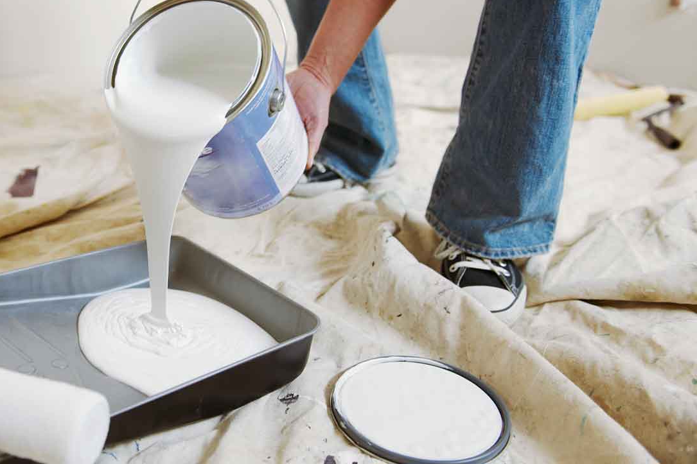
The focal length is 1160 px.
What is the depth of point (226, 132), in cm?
115.6
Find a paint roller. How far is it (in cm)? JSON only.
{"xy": [619, 103], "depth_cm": 214.7}
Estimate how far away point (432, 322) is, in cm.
131.7
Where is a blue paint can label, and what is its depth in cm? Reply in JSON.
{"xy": [251, 157], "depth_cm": 118.5}
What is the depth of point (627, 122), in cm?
212.0
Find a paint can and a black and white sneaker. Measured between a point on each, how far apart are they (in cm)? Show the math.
Paint can: at (251, 115), depth ~ 115.3 cm
Black and white sneaker: at (485, 280), depth ~ 139.3 cm
Offset in the image plane ~ 34.0 cm
Depth offset = 139.3 - 115.3 = 24.0 cm
Total distance = sqrt(offset in the image plane**2 + depth offset**2) = sqrt(34.0**2 + 24.0**2) = 41.6 cm
